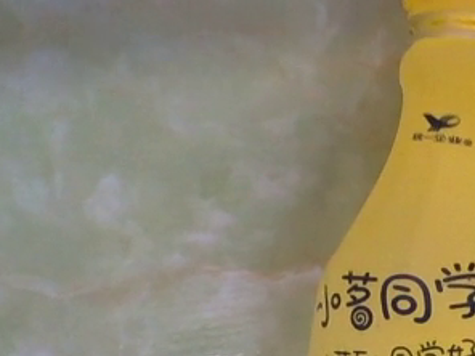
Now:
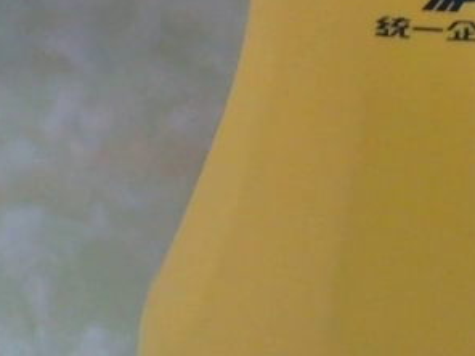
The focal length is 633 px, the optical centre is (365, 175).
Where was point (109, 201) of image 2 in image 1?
[132, 47]
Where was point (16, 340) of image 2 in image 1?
[32, 182]
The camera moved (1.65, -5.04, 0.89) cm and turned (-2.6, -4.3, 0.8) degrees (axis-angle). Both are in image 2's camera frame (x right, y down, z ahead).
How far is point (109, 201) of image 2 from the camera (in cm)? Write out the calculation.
Match in image 1: (132, 47)
Lens distortion: small
Without the rotation = (132, 47) rotated by (2.6, 4.3, -0.8) degrees = (181, 23)
Shift in y = 23 − 201 = -178 px
Pixels from centre = 23 − 175 = -152 px
Depth = (focal length × move down − pixels from centre × move ahead) / shift = (633 × (-5.04) − (-152) × 0.89) / (-178) = (-3190.32 − (-135.28)) / (-178) = -3055.04 / (-178) = 17.2 cm
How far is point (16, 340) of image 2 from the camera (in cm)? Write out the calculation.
Match in image 1: (32, 182)
Lens distortion: small
Without the rotation = (32, 182) rotated by (2.6, 4.3, -0.8) degrees = (90, 158)
Shift in y = 158 − 340 = -182 px
Pixels from centre = 158 − 175 = -17 px
Depth = (focal length × move down − pixels from centre × move ahead) / shift = (633 × (-5.04) − (-17) × 0.89) / (-182) = (-3190.32 − (-15.13)) / (-182) = -3175.19 / (-182) = 17.4 cm
